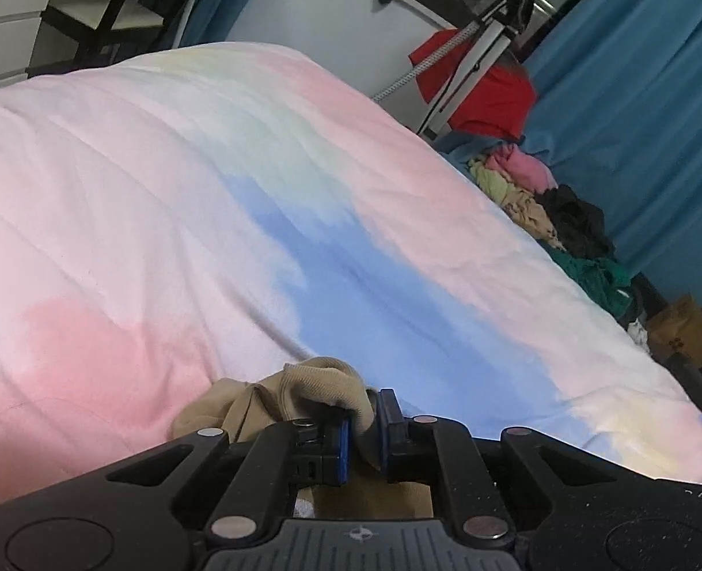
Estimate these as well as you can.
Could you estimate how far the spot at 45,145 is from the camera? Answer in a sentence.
From the viewpoint of this photo, the spot at 45,145 is 201 millimeters away.

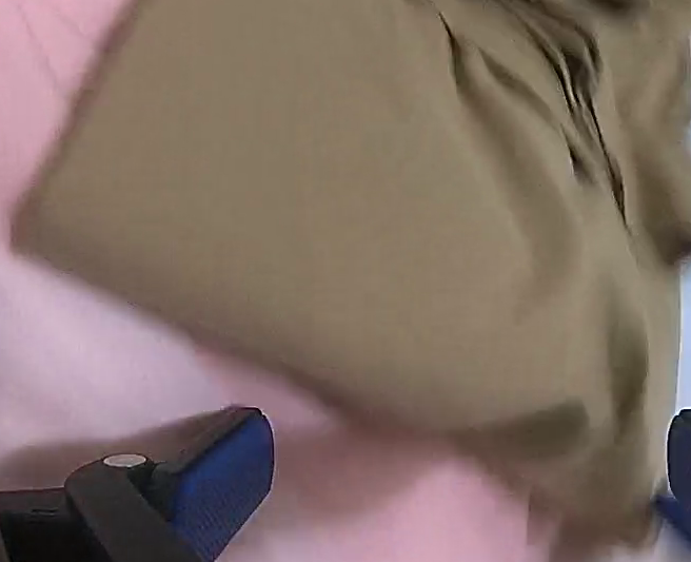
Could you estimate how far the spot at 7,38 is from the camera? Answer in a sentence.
From the viewpoint of this photo, the spot at 7,38 is 140 millimeters away.

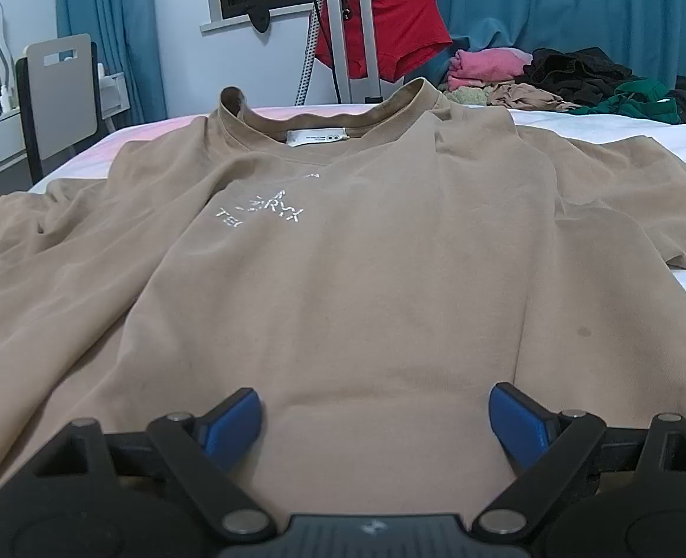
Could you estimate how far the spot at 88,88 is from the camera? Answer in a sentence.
From the viewpoint of this photo, the spot at 88,88 is 1123 millimeters away.

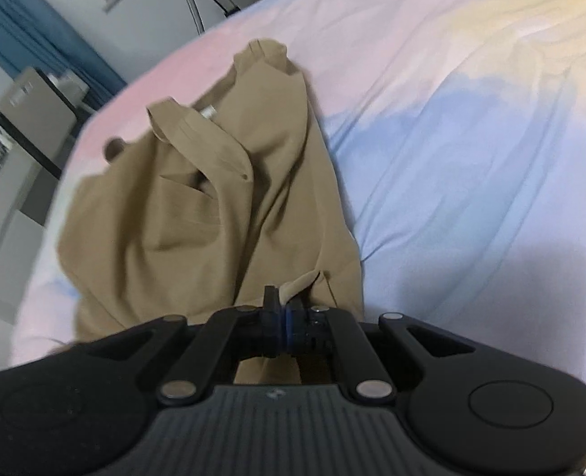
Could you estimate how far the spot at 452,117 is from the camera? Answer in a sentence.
From the viewpoint of this photo, the spot at 452,117 is 168 millimeters away.

